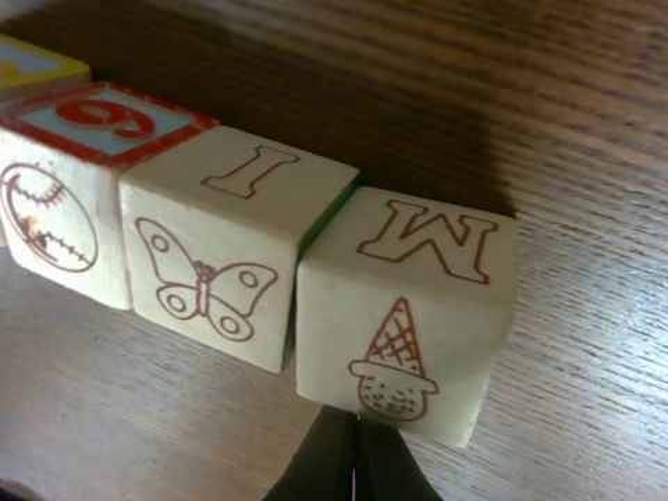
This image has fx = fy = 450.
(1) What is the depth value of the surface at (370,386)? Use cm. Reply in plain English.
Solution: Looking through the camera, the surface at (370,386) is about 7.0 cm away.
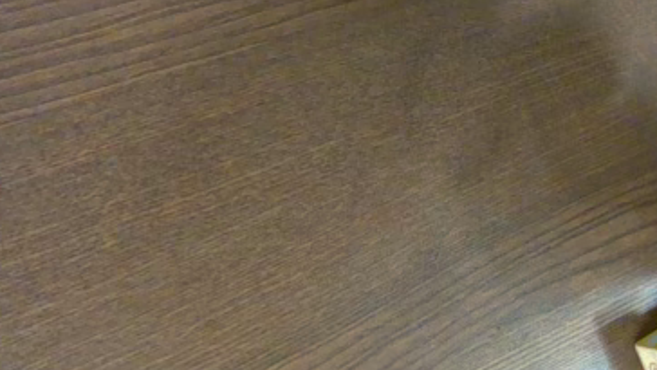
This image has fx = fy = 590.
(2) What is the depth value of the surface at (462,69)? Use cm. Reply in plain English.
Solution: Looking through the camera, the surface at (462,69) is about 28.9 cm away.
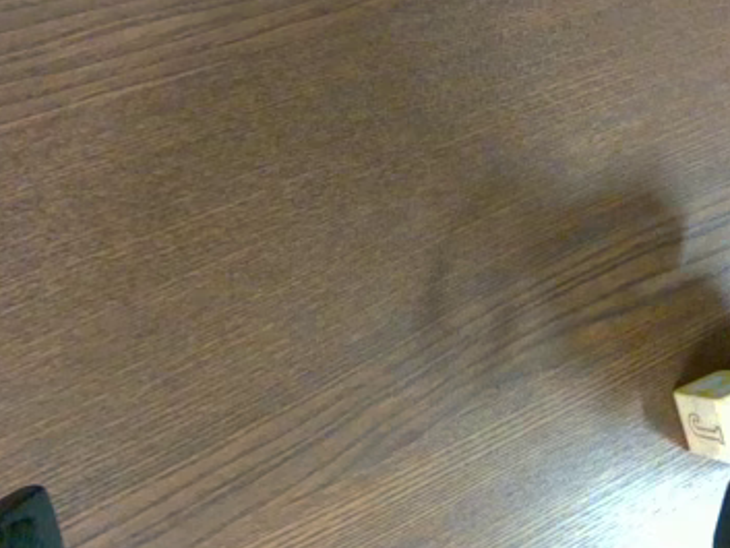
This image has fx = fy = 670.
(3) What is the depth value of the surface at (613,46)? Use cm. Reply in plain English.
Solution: Looking through the camera, the surface at (613,46) is about 30.9 cm away.
